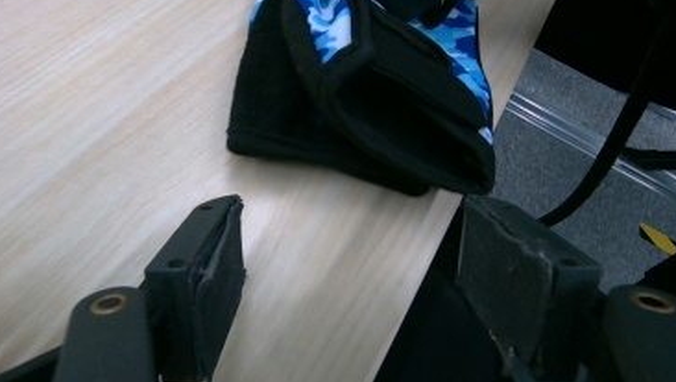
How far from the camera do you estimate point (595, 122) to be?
4.202ft

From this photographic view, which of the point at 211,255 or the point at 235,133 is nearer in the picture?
the point at 211,255

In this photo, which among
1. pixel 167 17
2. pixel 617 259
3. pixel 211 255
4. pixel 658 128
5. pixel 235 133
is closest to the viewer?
pixel 211 255

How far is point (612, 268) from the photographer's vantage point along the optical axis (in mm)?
1022

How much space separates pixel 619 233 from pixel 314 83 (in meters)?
1.234

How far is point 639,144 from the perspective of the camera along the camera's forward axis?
128.2 centimetres

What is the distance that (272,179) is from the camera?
13.2cm

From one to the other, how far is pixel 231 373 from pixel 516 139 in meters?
1.203

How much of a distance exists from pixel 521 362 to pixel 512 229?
0.082 ft

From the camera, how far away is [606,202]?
1.128 metres

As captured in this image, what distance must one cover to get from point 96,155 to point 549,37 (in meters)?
1.316

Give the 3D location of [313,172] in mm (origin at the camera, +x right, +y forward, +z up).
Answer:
(-9, 137, 6)

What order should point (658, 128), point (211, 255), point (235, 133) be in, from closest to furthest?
1. point (211, 255)
2. point (235, 133)
3. point (658, 128)

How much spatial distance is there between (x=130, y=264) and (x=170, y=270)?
54 mm

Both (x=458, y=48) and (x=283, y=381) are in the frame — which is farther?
(x=458, y=48)

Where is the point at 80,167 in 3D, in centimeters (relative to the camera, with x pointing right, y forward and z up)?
(-7.9, 11.9, 0.7)

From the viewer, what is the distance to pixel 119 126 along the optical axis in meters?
0.129

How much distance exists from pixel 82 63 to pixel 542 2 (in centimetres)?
22.6

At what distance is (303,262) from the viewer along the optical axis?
12.1cm

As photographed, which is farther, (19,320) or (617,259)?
(617,259)

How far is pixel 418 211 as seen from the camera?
13.9 cm

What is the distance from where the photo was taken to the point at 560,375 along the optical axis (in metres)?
0.071

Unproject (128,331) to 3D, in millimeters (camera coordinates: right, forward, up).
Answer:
(-31, 57, -21)
